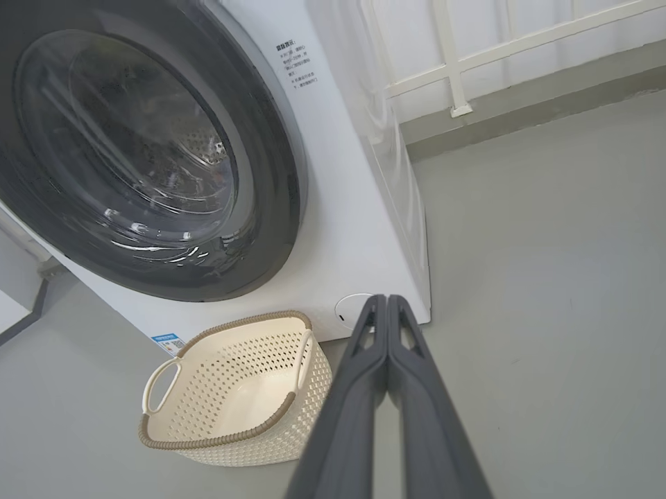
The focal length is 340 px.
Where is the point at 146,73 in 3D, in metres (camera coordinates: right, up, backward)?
(-0.213, 0.201, -0.408)

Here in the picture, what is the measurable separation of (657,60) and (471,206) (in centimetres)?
75.6

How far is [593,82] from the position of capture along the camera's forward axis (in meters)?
0.924

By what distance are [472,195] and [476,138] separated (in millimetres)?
325

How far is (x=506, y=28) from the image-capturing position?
38.12 inches

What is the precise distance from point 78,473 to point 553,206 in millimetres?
1139

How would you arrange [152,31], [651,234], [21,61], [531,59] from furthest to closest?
[531,59] → [651,234] → [21,61] → [152,31]

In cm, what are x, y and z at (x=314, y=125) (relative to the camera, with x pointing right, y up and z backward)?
(-2.0, 14.4, -40.1)

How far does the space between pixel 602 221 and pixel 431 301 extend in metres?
0.379

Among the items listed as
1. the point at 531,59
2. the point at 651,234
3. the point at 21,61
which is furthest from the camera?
the point at 531,59

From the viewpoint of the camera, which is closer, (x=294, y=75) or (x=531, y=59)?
(x=294, y=75)

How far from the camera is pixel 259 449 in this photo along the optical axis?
454mm

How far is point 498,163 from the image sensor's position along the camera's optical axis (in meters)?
0.938

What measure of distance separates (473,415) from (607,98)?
106.0 centimetres

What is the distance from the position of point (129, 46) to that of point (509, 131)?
106.1cm

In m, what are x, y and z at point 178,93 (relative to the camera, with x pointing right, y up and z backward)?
(-0.183, 0.186, -0.425)

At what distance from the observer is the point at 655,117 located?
0.776 meters

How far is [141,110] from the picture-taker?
18.15 inches

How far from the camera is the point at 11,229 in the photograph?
1.527m

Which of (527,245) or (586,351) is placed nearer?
(586,351)

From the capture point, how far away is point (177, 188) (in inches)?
21.16

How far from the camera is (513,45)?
976 mm
